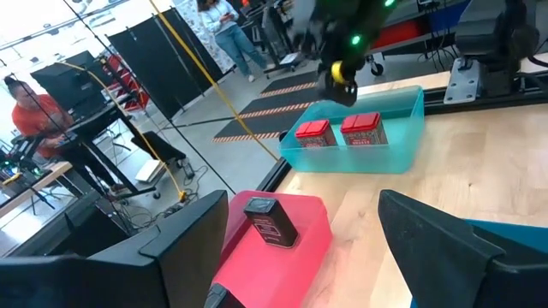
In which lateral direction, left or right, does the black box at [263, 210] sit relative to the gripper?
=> left
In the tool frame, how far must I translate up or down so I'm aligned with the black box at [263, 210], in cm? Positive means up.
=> -15.8
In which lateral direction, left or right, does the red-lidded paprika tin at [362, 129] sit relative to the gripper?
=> right
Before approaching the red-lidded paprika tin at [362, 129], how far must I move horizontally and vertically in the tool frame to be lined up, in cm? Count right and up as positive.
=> (13.7, -6.4)
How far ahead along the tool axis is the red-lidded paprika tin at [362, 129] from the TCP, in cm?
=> 37.0
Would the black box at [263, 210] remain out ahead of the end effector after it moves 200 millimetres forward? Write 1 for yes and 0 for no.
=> 1
